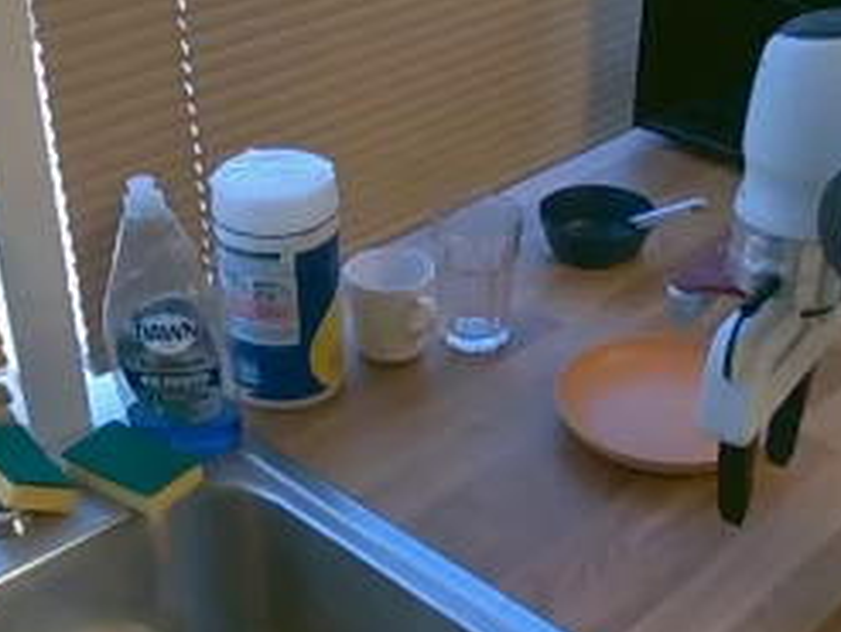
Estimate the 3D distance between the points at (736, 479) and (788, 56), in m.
0.294
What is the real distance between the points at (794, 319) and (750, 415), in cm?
7.1
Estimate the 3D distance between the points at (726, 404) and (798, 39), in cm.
22.8
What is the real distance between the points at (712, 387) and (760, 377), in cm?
3.0
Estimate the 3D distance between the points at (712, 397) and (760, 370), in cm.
3.5
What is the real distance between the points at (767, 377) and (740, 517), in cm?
13.3
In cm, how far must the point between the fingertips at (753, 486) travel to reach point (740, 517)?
4.8
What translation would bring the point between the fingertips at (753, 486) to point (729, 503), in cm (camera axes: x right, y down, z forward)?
-2.8, 0.7, -4.2
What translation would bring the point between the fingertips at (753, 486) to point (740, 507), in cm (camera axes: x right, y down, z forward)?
-2.2, 0.9, -4.6
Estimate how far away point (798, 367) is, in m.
0.927
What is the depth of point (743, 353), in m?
0.850
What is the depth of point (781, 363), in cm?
89.0
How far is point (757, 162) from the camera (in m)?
0.852
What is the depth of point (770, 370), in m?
0.877
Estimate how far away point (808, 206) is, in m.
0.844
